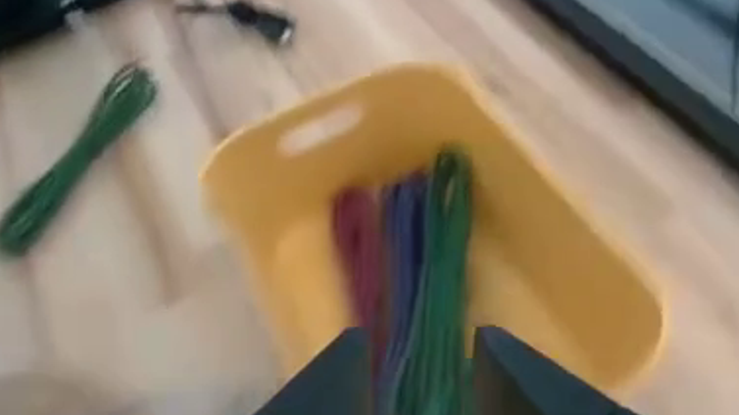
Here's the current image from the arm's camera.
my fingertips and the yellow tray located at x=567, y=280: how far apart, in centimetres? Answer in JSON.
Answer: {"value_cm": 20.2}
